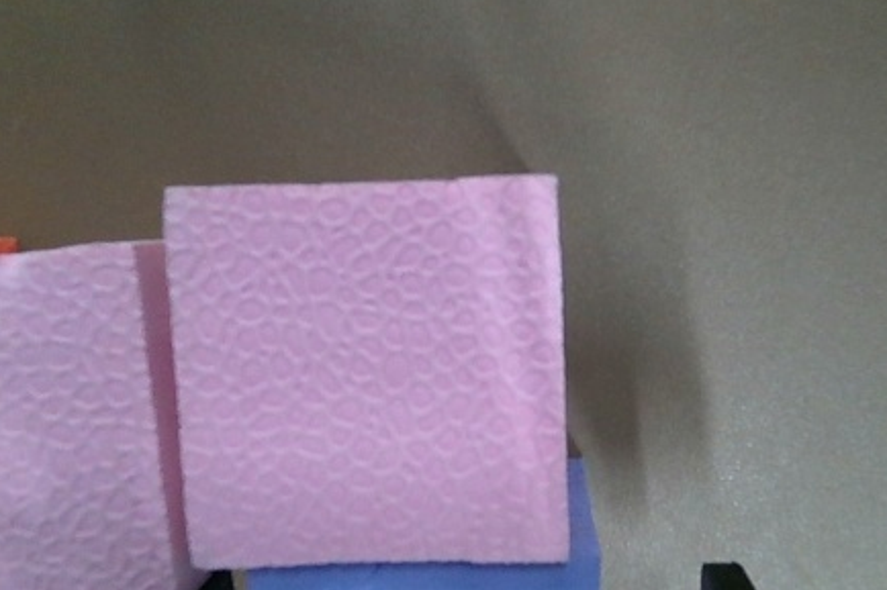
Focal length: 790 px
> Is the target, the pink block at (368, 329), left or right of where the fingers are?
Left, I think.
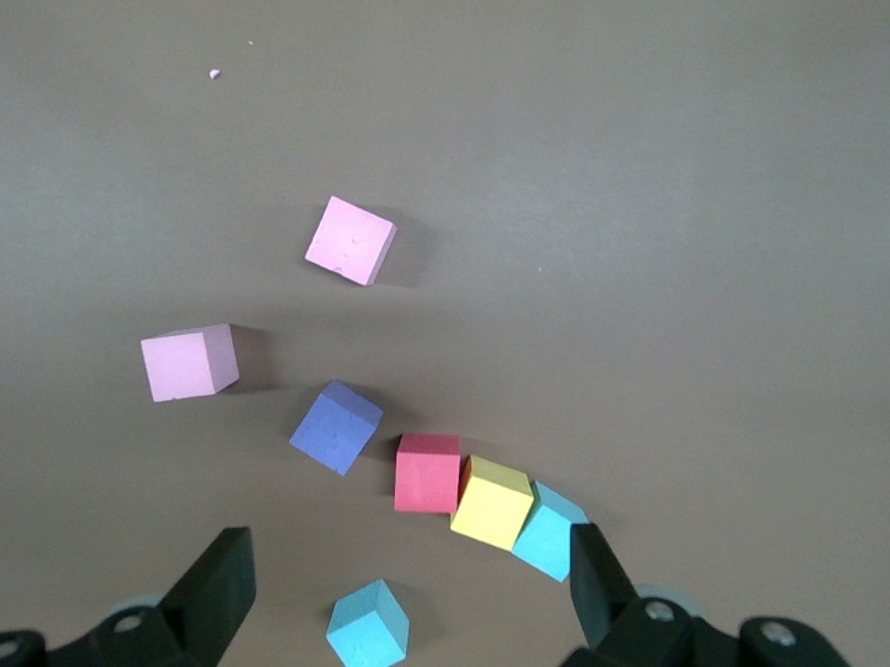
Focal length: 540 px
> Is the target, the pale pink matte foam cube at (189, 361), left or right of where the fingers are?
Left, I think.
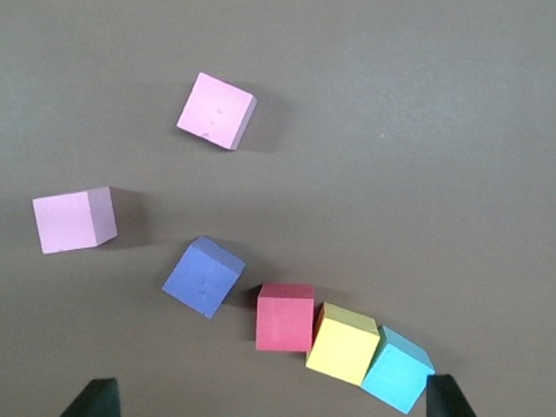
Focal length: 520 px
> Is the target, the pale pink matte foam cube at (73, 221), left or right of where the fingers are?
Left, I think.
